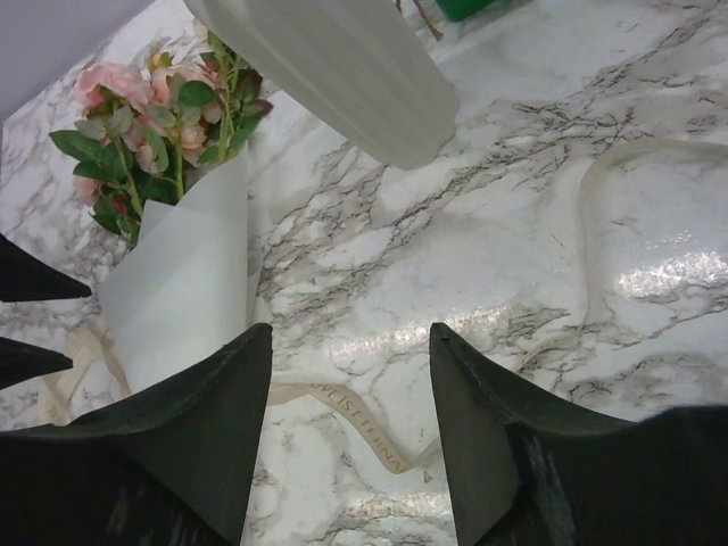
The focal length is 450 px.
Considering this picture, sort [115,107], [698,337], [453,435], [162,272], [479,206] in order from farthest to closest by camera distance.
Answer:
[115,107]
[162,272]
[479,206]
[698,337]
[453,435]

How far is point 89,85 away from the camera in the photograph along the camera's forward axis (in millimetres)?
431

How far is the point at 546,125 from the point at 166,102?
0.367m

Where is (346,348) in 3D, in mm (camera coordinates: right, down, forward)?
(-17, 60, 370)

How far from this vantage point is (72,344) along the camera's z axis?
57.0 centimetres

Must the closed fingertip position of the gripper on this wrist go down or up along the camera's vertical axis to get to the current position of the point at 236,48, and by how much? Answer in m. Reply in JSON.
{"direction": "up", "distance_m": 0.133}

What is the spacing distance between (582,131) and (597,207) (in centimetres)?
5.5

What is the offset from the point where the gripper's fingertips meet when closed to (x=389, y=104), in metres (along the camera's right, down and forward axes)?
(0.020, -0.126, 0.129)

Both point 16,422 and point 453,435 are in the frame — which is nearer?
point 453,435

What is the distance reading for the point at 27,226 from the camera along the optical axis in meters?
0.677

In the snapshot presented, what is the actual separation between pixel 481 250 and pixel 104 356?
1.534 feet

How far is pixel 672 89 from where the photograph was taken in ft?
0.910

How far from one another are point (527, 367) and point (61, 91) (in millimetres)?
772

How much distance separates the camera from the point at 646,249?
0.897 feet

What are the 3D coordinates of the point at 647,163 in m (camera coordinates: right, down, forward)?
(0.177, -0.071, 0.279)

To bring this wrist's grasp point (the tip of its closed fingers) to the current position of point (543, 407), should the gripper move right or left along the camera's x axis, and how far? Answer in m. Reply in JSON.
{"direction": "right", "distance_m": 0.037}

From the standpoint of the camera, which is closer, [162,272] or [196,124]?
[162,272]

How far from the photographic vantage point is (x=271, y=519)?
385mm

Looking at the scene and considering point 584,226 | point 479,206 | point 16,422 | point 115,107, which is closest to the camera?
point 584,226

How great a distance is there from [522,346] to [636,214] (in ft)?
0.361

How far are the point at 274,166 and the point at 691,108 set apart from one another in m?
0.333

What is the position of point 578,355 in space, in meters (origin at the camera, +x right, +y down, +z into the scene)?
(0.135, 0.051, 0.284)

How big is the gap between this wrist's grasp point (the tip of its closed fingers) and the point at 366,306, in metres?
0.217

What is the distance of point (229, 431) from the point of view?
0.102m

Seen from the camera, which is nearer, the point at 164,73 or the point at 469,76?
the point at 469,76

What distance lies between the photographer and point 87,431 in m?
0.063

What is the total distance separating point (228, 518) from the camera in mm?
102
